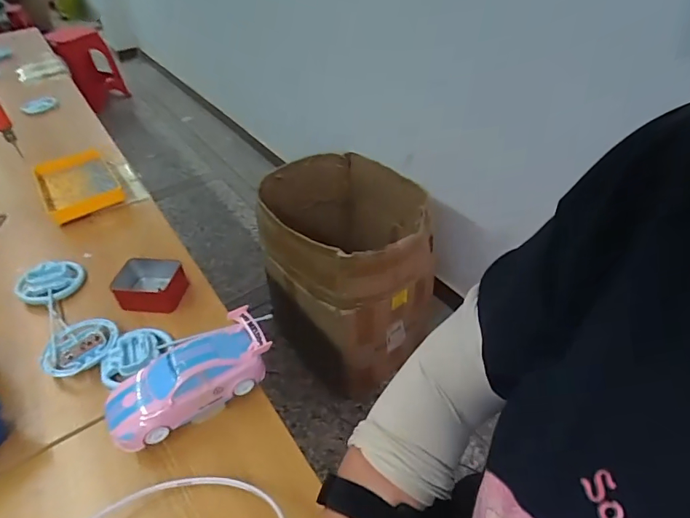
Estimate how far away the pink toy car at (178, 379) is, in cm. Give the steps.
Endpoints: (108, 431), (270, 341)
Physical size ≈ 23.0 cm
Size in pixels = √((270 - 108)² + (431 - 341)²) = 185 px
Focal length ≈ 440 px
Depth = focal length · physical size / size in pixels = 440 · 23.0 / 185 = 54.7 cm
